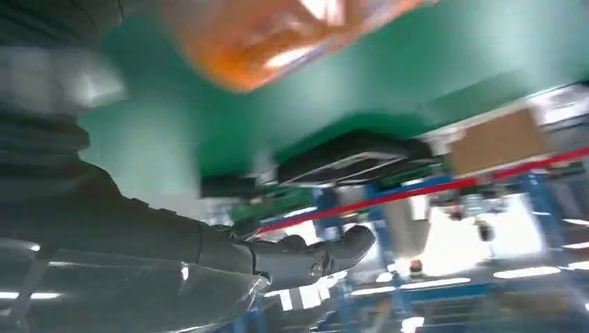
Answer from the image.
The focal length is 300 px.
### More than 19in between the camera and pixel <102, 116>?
No

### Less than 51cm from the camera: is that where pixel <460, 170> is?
No

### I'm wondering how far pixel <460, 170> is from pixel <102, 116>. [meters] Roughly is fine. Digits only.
0.83

